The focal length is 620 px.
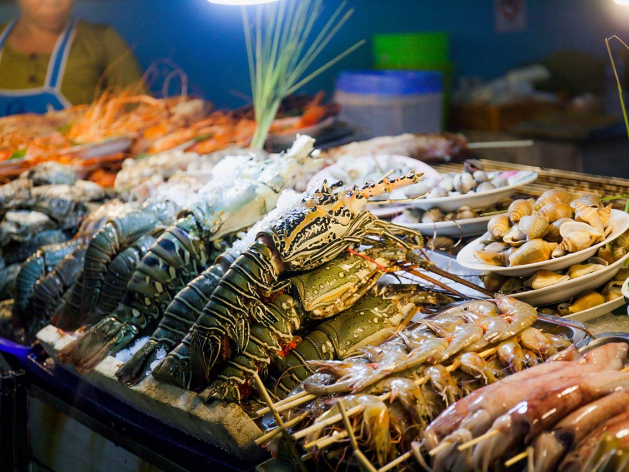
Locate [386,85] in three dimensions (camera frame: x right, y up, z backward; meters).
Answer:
(0.60, 1.25, -5.16)

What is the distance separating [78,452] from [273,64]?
10.8 ft

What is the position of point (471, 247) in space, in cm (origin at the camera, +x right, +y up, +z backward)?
(61, -4, -240)

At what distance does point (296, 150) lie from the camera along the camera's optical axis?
9.23 feet

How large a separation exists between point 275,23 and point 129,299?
152 inches

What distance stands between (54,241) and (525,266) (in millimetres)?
2654

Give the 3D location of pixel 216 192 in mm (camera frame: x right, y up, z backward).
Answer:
(-442, 196, -2794)

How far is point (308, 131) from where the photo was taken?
491 centimetres

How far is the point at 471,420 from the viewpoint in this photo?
4.52ft

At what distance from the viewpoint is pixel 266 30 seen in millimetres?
5438

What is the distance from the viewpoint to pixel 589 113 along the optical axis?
6.61 m

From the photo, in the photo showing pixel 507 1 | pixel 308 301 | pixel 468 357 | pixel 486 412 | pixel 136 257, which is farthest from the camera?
pixel 507 1

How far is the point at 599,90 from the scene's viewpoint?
656 cm

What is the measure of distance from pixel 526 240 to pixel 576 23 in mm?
5025

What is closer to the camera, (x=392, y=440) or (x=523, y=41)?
(x=392, y=440)

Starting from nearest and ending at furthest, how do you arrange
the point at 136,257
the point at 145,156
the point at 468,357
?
1. the point at 468,357
2. the point at 136,257
3. the point at 145,156

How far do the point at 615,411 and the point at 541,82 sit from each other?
625cm

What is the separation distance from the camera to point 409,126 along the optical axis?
5.36m

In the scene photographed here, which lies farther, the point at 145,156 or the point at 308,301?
the point at 145,156

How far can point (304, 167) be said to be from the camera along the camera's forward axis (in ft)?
10.2

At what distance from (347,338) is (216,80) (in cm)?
493

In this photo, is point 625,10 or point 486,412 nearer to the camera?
point 486,412

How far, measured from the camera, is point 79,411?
2.45 meters
